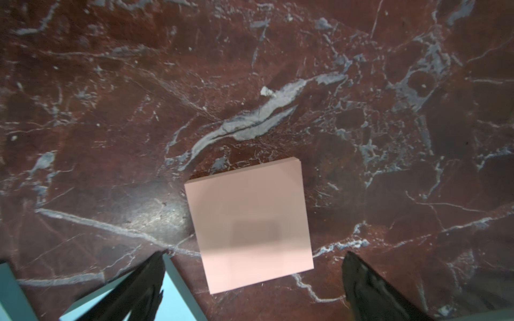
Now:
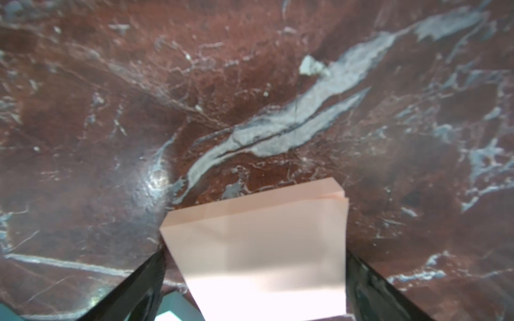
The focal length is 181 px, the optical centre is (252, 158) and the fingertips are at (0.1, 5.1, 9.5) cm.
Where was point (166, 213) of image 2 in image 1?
[172, 178]
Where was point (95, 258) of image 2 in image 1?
[109, 216]
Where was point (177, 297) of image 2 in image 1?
[168, 259]
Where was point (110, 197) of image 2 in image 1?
[135, 163]
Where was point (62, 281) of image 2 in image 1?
[72, 239]
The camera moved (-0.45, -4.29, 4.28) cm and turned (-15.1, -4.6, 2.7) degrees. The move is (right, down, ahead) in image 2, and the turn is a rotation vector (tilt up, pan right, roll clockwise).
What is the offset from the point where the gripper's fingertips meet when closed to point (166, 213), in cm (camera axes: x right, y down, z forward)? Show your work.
In image 1: (172, 178)
Lens distortion: small
Without the rotation = (172, 178) rotated by (15.1, 4.6, -2.7) degrees = (189, 133)
Disparity in y = 133 - 213 = -80 px
Pixels from centre = 133 - 158 = -25 px
Depth = (focal length * move down - pixels from centre * move ahead) / disparity = (181 * (-4.29) - (-25) * 4.28) / (-80) = (-776.49 - (-107)) / (-80) = -669.49 / (-80) = 8.4 cm
Right of the camera = (x - centre x) * depth / focal length = (166 - 252) * 8.4 / 181 = -4.0 cm
Down from the camera = (y - centre y) * depth / focal length = (213 - 158) * 8.4 / 181 = 2.6 cm
From the fingertips = (right, down, depth) - fingertips = (-4.0, 2.6, 8.4) - (0.1, 5.1, 9.5) = (-4.1, -2.5, -1.1) cm
Between the fingers? no
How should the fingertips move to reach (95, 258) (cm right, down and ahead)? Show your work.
In image 1: (109, 216)
Lens distortion: small
Without the rotation = (109, 216) rotated by (15.1, 4.6, -2.7) degrees = (139, 170)
Disparity in y = 170 - 258 = -88 px
Pixels from centre = 170 - 158 = 12 px
Depth = (focal length * move down - pixels from centre * move ahead) / disparity = (181 * (-4.29) - 12 * 4.28) / (-88) = (-776.49 - 51.36) / (-88) = -827.85 / (-88) = 9.4 cm
Right of the camera ~ -8.2 cm
Down from the camera ~ 4.9 cm
From the fingertips = (right, down, depth) - fingertips = (-8.2, 4.9, 9.4) - (0.1, 5.1, 9.5) = (-8.3, -0.2, -0.1) cm
Between the fingers? no
